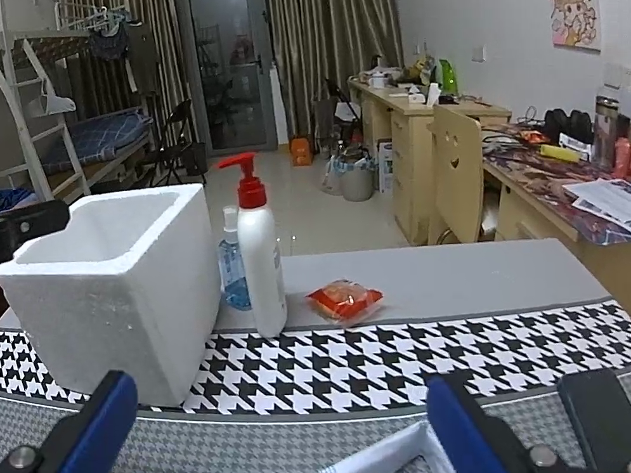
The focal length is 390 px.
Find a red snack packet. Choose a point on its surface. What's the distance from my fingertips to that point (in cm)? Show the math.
Where the fingertips would meet: pixel (284, 375), depth ~ 12.9 cm
Red snack packet: pixel (345, 304), depth ~ 42.9 cm
Forward = object depth - fingertip depth = 42.9 - 12.9 = 30.0 cm
Right of the fingertips ~ 7.1 cm
Down from the fingertips ~ 0.4 cm
Straight-line distance = sqrt(forward**2 + right**2 + down**2) = sqrt(30.0**2 + 7.1**2 + 0.4**2) = 30.8 cm
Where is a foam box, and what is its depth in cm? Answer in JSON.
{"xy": [123, 289], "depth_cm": 27.5}
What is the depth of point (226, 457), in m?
0.303
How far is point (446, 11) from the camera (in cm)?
201.0
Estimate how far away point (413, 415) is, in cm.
31.6
